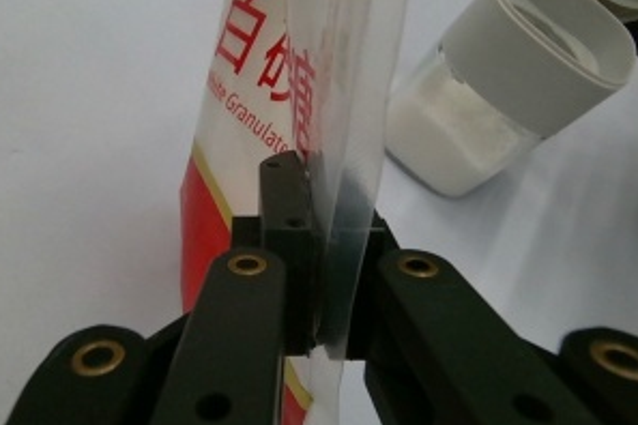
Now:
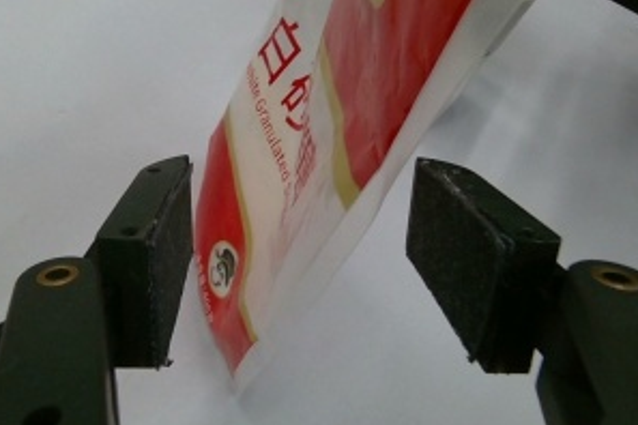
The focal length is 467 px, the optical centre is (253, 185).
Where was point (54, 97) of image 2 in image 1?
[5, 130]
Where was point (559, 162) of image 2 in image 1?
[587, 247]
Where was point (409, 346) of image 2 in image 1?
out of view
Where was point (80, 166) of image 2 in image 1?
[31, 235]
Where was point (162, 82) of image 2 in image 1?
[148, 118]
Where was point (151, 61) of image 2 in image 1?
[136, 86]
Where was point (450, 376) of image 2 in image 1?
out of view
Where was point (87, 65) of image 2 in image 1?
[52, 86]
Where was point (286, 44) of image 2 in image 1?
moved
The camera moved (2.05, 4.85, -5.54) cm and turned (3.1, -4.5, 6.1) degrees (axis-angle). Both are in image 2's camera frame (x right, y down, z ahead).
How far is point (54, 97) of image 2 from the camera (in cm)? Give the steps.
In image 1: (5, 130)
Lens distortion: small
Without the rotation = (5, 130) rotated by (-3.1, 4.5, -6.1) degrees = (48, 181)
Parallax in y = 181 − 97 = 84 px
Pixels from centre = 181 − 185 = -4 px
Depth = (focal length × move down − pixels from centre × move ahead) / parallax = (467 × 4.85 − (-4) × (-5.54)) / 84 = (2264.95 − 22.16) / 84 = 2242.79 / 84 = 26.7 cm
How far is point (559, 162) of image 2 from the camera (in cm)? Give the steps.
In image 1: (587, 247)
Lens distortion: small
Without the rotation = (587, 247) rotated by (-3.1, 4.5, -6.1) degrees = (655, 237)
Parallax in x = 655 − 559 = 96 px
Pixels from centre = 655 − 253 = 402 px
Depth = (focal length × move right − pixels from centre × move ahead) / parallax = (467 × 2.05 − 402 × (-5.54)) / 96 = (957.35 − (-2227.08)) / 96 = 3184.43 / 96 = 33.2 cm
